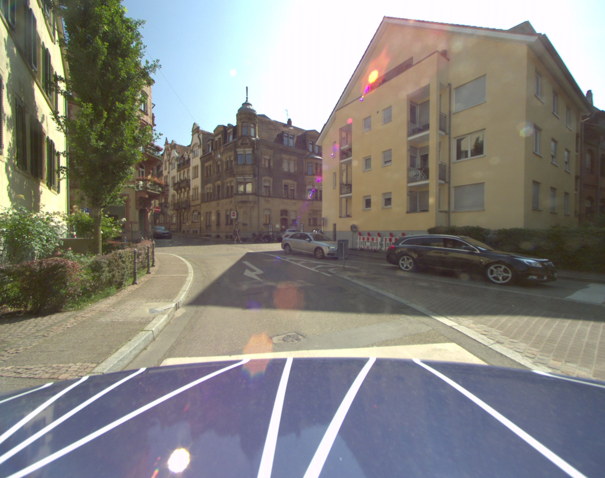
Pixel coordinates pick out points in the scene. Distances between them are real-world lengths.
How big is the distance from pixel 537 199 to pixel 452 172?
4173 millimetres

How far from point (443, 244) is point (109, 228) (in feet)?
43.1

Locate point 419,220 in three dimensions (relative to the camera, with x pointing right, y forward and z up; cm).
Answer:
(668, 1445, 110)

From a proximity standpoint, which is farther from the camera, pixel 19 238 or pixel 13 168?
pixel 13 168

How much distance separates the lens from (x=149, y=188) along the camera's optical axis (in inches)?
901

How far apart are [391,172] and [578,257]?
9.22m

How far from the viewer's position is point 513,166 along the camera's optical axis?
39.7 feet

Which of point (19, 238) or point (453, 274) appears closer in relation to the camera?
point (19, 238)

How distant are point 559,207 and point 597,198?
347 inches

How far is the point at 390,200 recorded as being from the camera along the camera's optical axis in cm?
1948

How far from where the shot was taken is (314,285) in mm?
7407

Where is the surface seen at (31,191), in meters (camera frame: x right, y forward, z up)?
(-8.71, 7.35, 1.52)

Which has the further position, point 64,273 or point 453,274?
point 453,274

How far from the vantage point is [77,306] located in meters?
4.50

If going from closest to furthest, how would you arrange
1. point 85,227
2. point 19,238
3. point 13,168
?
point 19,238 < point 13,168 < point 85,227

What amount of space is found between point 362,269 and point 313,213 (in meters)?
24.5

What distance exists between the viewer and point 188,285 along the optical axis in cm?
689

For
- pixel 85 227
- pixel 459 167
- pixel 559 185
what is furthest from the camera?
pixel 559 185

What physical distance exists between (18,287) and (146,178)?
2080 centimetres

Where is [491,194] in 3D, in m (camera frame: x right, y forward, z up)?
(9.46, 12.84, 2.26)

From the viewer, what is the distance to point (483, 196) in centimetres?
1318

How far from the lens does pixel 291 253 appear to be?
15044mm

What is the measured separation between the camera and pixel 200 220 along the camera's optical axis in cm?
3611
